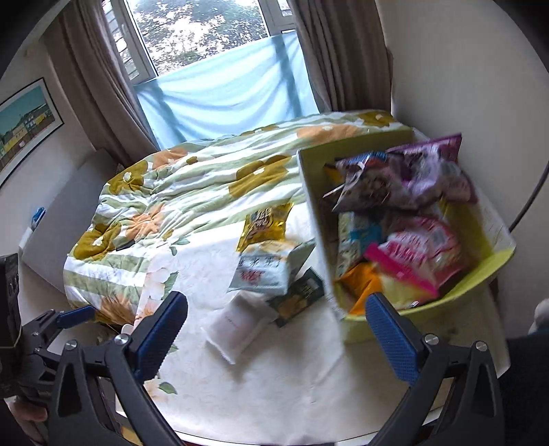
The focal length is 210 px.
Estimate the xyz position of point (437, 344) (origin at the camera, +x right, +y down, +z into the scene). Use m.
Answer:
(0.064, 0.044, 0.055)

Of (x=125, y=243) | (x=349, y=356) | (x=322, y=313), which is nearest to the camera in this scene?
(x=349, y=356)

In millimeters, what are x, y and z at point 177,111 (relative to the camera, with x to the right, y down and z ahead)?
(-691, -866, 1196)

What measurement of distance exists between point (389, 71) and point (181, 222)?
1483mm

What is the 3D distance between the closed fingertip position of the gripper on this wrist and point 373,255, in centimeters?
13.6

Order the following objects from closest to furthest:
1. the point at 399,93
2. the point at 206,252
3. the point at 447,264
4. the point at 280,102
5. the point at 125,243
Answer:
the point at 447,264, the point at 206,252, the point at 125,243, the point at 399,93, the point at 280,102

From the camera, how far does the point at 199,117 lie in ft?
4.144

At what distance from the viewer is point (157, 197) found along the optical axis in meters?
0.962

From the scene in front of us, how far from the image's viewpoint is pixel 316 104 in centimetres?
121.6

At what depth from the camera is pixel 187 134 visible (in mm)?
1345

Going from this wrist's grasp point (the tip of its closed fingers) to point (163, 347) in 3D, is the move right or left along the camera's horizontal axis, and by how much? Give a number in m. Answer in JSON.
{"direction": "left", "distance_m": 0.051}

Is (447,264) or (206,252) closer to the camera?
(447,264)

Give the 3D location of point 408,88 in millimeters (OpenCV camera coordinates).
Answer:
(775, -830, 803)

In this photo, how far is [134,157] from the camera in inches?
47.63

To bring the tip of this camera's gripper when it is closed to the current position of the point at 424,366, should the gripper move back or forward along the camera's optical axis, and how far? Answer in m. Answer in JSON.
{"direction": "back", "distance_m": 0.082}

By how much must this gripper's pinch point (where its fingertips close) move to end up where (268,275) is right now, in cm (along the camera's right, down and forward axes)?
(-0.8, 1.5, 12.3)

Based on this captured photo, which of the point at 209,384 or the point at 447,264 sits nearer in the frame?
the point at 447,264

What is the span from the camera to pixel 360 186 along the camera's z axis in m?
0.239

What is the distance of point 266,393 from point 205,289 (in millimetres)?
206

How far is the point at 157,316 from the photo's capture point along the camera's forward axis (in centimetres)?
7.9

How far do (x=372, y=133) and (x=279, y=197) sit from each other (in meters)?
0.418

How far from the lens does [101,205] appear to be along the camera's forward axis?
2.720 feet

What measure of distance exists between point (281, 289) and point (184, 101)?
4.857 ft

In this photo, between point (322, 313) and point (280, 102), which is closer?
point (322, 313)

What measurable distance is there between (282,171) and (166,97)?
110.4 centimetres

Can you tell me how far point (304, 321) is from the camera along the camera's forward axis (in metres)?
0.279

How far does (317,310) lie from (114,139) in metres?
1.627
